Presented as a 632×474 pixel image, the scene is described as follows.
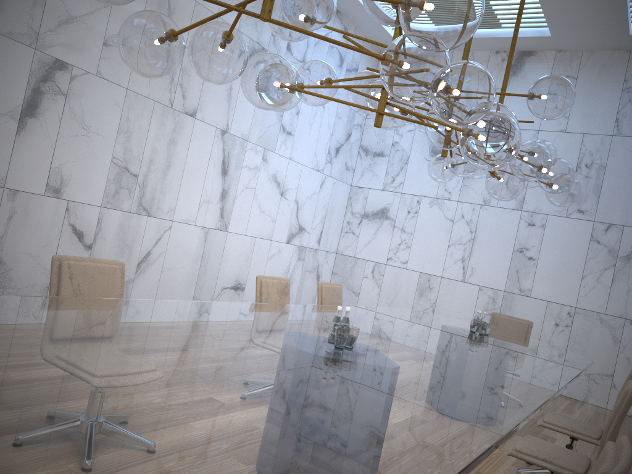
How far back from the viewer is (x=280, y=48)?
758 centimetres

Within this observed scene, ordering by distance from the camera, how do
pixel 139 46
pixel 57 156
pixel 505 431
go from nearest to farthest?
pixel 505 431 < pixel 139 46 < pixel 57 156

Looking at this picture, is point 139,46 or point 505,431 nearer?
point 505,431

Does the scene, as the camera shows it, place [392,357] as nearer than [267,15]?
No

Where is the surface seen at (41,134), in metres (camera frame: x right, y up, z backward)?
(-2.50, 0.94, -5.00)

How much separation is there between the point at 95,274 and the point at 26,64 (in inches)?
104

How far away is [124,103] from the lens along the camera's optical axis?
5665 mm

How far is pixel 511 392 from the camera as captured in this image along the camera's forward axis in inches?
110

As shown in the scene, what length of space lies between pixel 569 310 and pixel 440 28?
7.04m

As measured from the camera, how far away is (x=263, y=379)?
79.1 inches

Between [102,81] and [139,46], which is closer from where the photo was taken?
[139,46]

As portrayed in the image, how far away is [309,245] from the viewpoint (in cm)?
909

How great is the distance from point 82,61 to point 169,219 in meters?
1.99

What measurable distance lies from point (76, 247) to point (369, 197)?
5.42 metres

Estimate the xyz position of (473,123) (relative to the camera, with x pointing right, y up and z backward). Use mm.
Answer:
(696, 500, -2416)

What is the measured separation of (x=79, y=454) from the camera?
113cm

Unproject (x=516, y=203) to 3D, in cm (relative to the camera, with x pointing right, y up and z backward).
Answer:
(307, 50, -835)

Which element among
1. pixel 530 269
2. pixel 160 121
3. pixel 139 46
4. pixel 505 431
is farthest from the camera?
pixel 530 269

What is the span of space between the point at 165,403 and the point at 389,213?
8.12 metres

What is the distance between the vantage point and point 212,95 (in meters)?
6.67

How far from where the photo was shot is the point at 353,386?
221 cm

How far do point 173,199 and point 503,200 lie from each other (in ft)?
12.7

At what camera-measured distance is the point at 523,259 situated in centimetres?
820
